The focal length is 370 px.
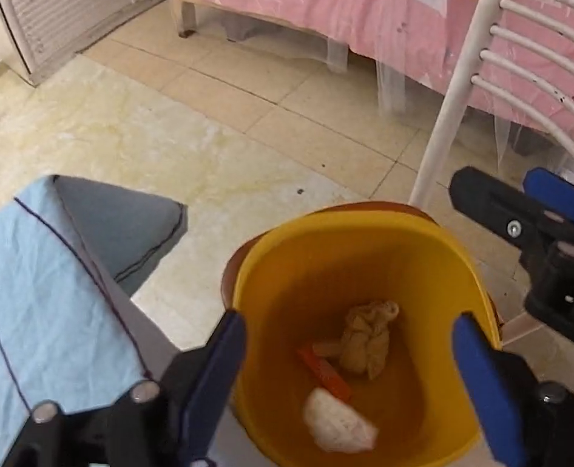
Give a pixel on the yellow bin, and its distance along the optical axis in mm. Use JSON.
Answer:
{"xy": [283, 265], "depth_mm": 343}

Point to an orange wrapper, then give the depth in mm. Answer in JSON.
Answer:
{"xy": [323, 368], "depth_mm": 438}

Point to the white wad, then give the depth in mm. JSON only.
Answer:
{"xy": [340, 430], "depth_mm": 381}

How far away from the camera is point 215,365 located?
8.8cm

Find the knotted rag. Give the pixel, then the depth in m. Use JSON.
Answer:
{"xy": [368, 340], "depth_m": 0.437}

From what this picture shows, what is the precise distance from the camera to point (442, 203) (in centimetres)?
106.4

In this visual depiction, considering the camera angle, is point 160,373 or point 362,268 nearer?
point 160,373

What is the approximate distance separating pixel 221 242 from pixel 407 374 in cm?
73.4

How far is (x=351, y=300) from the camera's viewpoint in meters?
0.427

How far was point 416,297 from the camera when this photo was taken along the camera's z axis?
1.260ft

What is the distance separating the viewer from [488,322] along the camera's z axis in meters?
0.268

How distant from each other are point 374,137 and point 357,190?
0.242 meters

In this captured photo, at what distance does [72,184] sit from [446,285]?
0.339 m

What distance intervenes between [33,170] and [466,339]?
162.8 cm

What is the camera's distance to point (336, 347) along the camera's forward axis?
44.8 centimetres

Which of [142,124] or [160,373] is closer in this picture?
[160,373]

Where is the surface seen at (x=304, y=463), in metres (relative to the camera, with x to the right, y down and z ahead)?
(0.006, 0.169, 0.239)

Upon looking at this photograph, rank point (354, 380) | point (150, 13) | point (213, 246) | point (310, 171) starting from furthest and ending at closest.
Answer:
point (150, 13) → point (310, 171) → point (213, 246) → point (354, 380)

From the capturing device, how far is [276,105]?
4.375 feet

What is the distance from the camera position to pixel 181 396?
0.241 ft

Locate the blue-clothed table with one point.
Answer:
[10,283]

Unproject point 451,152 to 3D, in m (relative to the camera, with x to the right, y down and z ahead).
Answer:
(0.550, -0.277, 1.162)
